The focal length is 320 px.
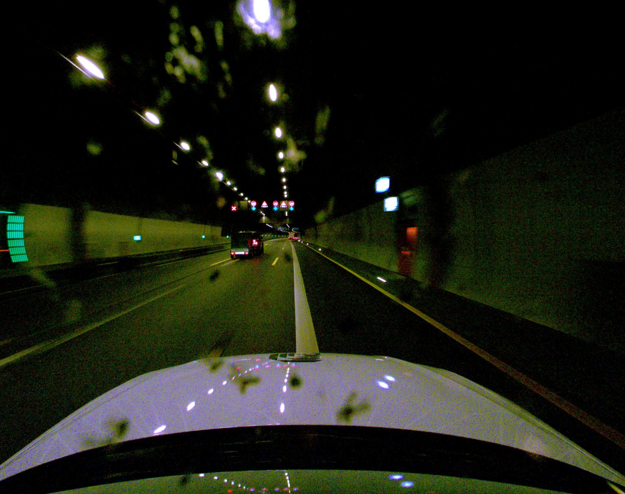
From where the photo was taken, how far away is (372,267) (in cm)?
1408

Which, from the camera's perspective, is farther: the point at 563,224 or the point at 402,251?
the point at 402,251

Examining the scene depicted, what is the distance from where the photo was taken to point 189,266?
15.4 metres

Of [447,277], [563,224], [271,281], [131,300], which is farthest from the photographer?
[271,281]

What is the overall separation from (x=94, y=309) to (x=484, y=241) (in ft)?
28.3

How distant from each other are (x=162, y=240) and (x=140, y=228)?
4.62 meters

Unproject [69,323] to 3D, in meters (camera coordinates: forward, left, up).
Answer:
(5.38, 4.36, -1.35)

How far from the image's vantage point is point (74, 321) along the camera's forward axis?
555 cm

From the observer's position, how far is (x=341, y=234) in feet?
90.0

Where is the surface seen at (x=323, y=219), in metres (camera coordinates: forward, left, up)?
(38.52, -1.09, 3.30)

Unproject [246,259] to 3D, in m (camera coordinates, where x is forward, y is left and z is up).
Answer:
(19.93, 4.32, -0.77)

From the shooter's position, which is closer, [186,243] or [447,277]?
[447,277]

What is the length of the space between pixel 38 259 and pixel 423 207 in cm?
1743

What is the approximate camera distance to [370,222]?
56.5 ft

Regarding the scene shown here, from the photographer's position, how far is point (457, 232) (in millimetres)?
8339

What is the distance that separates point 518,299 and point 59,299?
10184 millimetres

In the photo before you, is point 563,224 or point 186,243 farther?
point 186,243

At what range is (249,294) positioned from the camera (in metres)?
7.95

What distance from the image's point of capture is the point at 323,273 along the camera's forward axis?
12188 millimetres

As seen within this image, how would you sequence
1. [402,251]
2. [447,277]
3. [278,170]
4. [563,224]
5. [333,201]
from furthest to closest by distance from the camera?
[278,170]
[333,201]
[402,251]
[447,277]
[563,224]

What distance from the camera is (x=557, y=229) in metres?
5.34

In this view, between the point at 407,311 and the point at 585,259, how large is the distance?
108 inches

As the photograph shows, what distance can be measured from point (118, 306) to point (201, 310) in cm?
208
